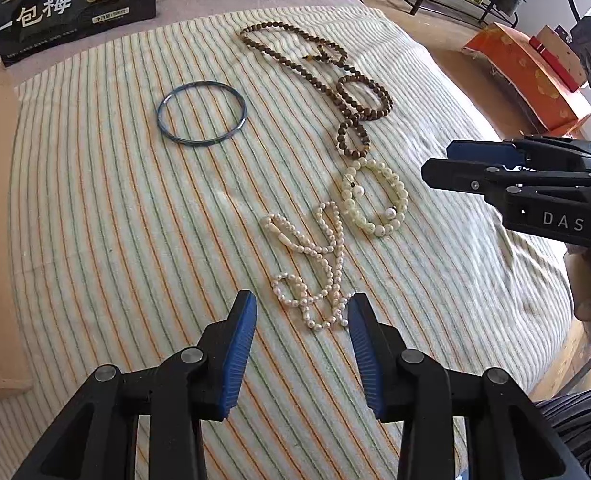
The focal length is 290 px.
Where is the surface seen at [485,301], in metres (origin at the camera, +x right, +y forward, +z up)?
(0.155, 0.202, -0.052)

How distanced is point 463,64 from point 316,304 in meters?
1.57

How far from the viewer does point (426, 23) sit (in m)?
1.25

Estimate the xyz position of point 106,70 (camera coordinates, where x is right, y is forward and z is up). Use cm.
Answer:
(-17.5, 19.6, 15.3)

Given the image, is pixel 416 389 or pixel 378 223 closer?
pixel 416 389

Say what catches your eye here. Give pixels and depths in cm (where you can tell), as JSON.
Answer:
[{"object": "blue bangle", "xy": [203, 112]}, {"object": "orange box", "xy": [533, 76], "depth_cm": 90.3}, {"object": "white pearl necklace", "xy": [329, 273]}, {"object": "brown bracelet", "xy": [337, 76]}, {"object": "pale cream bead bracelet", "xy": [374, 200]}, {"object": "striped cloth", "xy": [117, 220], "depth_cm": 15.6}]

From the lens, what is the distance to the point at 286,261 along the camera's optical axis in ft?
0.58

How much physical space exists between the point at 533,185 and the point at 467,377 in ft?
0.33

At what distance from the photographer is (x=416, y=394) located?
6.3cm

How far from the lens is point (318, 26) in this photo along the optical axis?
0.937 feet

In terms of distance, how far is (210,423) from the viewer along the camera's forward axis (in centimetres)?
13.1

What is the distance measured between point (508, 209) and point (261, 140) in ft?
0.55

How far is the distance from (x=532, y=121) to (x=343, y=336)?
167.1cm

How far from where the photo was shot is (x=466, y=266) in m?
0.21

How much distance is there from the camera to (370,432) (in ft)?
0.48

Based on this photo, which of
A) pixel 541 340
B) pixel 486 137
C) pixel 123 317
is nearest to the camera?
pixel 123 317

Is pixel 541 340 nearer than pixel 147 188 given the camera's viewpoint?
No

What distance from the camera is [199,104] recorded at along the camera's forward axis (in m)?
0.20
